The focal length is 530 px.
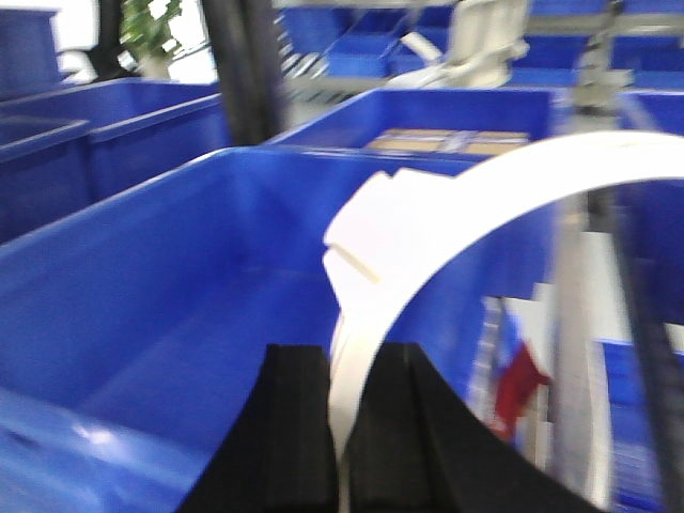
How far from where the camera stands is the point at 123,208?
1.560ft

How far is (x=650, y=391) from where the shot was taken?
452mm

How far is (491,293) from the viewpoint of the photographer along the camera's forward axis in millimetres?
588

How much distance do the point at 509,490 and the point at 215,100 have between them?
93.3 centimetres

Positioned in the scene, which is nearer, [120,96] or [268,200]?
[268,200]

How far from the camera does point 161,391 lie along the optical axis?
0.473 meters

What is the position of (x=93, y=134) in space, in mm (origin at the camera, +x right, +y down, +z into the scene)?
(-327, -144, 705)

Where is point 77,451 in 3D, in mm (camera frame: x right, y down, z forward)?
(-119, 95, 242)

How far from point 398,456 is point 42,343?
1.329ft

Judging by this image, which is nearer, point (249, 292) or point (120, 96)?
point (249, 292)

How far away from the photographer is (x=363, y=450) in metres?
0.086

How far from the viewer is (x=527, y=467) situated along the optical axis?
0.074m

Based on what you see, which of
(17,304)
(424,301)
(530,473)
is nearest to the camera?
(530,473)

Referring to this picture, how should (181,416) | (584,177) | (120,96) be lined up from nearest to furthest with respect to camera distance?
(584,177), (181,416), (120,96)

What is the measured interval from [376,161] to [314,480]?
50.2cm

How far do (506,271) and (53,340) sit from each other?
440 millimetres

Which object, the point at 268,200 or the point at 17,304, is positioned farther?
the point at 268,200

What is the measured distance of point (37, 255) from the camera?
0.399 meters

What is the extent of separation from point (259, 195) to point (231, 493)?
22.55 inches

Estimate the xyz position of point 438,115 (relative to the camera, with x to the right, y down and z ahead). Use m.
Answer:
(0.184, -0.236, 0.985)

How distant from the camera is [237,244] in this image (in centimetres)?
65.5

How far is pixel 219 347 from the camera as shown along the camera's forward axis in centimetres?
52.2
